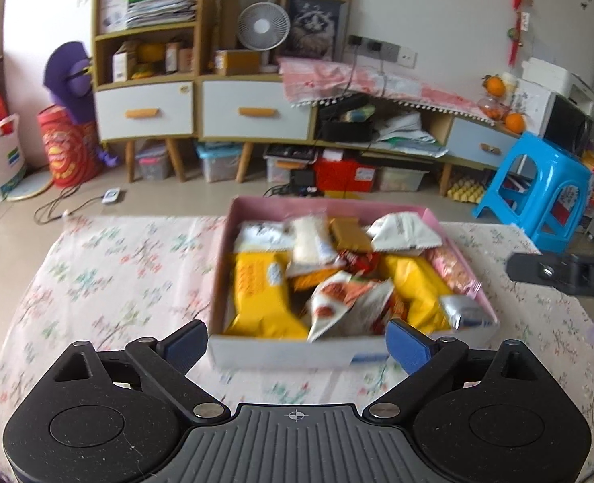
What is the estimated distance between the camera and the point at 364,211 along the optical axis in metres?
0.367

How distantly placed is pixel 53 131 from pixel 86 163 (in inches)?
8.58

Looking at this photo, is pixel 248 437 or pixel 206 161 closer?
pixel 248 437

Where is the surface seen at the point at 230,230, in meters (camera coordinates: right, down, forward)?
(-0.070, -0.011, 0.309)

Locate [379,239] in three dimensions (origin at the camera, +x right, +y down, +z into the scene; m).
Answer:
(0.079, -0.003, 0.280)

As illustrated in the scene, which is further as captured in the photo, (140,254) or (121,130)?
(121,130)

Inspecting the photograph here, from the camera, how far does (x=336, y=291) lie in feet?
0.749

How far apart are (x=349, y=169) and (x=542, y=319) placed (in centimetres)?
89.2

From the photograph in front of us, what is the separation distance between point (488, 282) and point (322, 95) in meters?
0.790

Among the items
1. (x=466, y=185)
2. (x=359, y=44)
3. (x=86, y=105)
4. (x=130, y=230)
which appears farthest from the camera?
(x=466, y=185)

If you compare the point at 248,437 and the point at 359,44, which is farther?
the point at 359,44

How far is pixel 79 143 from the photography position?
93.8 cm

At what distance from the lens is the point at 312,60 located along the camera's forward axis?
950 mm

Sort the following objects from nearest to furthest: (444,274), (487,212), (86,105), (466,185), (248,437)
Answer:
(248,437) < (444,274) < (86,105) < (487,212) < (466,185)

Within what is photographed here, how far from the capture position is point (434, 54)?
1.050 meters

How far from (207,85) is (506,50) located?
4.643 ft

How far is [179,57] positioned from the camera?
0.871m

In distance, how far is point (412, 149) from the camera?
3.368 feet

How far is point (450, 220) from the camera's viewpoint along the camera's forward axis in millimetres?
1101

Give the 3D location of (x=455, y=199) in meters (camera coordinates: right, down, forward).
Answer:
(0.725, -0.196, 1.231)

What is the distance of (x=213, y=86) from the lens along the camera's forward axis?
2.769 feet

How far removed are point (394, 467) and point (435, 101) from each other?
1.176 metres

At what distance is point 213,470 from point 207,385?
19.3 centimetres
